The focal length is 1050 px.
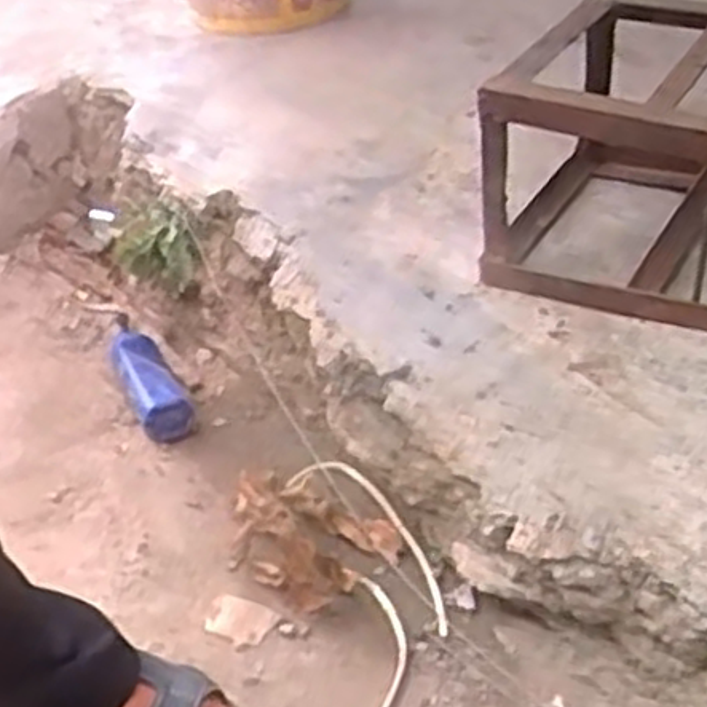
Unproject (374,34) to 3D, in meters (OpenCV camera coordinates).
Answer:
(0.034, -0.518, 1.690)

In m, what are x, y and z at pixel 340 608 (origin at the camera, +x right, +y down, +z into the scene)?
(-0.012, 0.247, 1.016)

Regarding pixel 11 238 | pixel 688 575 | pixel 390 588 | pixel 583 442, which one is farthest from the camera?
pixel 11 238

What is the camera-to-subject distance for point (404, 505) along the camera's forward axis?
1065 mm

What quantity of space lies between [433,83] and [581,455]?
824mm

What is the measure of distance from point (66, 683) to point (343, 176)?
715mm

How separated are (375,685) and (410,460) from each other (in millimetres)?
207

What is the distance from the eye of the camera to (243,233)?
1.29 meters

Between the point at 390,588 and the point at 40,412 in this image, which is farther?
the point at 40,412

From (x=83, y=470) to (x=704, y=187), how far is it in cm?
77.7

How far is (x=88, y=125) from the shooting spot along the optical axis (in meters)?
1.60

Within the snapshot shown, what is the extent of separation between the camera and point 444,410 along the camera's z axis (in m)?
1.01

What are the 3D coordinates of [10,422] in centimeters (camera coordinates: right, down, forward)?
(-41.7, 8.3, 127.9)

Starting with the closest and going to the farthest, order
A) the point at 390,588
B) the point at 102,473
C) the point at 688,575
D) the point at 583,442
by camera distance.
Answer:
the point at 688,575
the point at 583,442
the point at 390,588
the point at 102,473

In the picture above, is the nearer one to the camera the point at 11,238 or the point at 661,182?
the point at 661,182

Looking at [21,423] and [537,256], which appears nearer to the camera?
[537,256]

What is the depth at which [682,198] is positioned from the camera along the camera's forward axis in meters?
1.21

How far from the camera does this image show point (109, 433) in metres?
1.26

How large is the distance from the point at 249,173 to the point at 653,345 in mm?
593

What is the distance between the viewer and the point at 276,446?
4.008ft

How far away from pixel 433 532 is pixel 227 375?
1.309ft

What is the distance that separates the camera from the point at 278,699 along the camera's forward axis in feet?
3.08

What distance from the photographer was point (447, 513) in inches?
39.84
